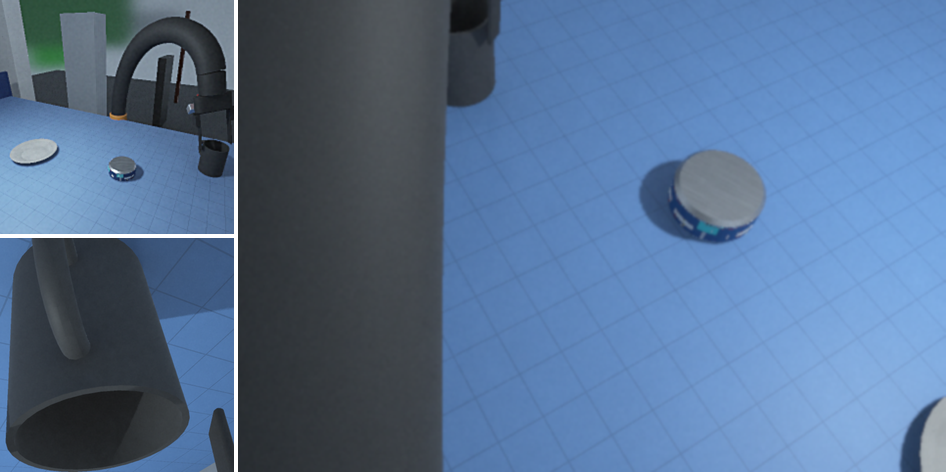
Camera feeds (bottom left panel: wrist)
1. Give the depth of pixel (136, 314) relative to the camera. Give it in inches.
Estimated at 5.5 in.
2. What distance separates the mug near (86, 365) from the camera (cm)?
Looks like 11.6 cm.
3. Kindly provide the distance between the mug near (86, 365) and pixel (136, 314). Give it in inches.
roughly 1.4 in
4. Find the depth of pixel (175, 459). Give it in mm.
433 mm.
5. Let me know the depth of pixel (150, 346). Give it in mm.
Roughly 131 mm.
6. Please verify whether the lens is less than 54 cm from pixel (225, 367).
Yep
